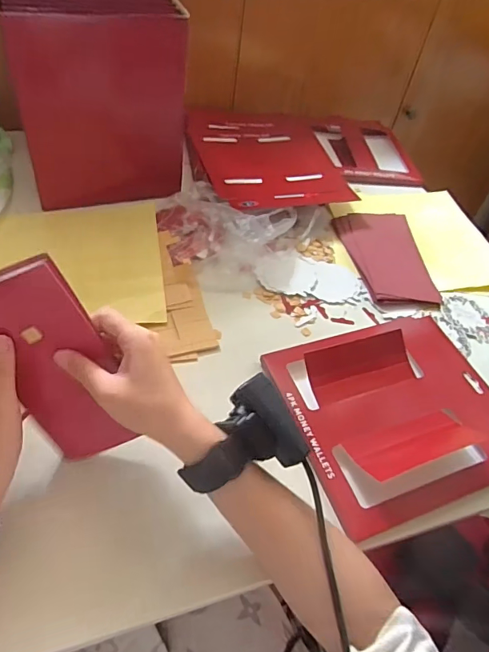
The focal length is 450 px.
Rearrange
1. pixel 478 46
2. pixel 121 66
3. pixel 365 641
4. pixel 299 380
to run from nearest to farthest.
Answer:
pixel 365 641
pixel 299 380
pixel 121 66
pixel 478 46

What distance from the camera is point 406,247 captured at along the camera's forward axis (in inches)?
25.27

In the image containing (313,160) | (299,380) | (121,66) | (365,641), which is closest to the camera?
(365,641)

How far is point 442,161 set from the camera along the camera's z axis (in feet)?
3.952

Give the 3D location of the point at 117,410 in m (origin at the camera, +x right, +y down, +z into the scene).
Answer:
(-0.092, 0.060, 0.318)

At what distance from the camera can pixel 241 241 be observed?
0.542 meters

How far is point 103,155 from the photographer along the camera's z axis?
581 mm

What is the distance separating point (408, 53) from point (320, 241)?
544mm

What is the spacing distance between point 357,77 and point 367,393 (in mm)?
723

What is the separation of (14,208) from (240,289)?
0.336 meters

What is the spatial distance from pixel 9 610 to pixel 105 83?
549 millimetres

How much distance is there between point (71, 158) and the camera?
56.7 centimetres

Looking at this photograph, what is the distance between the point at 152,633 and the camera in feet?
1.439

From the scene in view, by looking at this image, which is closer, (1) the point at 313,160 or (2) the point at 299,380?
(2) the point at 299,380

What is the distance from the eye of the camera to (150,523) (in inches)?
15.06

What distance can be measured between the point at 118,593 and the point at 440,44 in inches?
50.88

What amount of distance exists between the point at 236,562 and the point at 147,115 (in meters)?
0.520

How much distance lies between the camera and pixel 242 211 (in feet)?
1.943

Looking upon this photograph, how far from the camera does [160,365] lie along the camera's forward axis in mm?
327

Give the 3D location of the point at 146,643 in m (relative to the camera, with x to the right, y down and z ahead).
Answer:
(-0.094, 0.302, 0.433)

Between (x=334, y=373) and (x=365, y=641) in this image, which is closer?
(x=365, y=641)

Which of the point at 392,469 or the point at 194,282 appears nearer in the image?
the point at 392,469

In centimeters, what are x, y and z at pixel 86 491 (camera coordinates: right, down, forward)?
(-13.9, 14.4, 39.0)
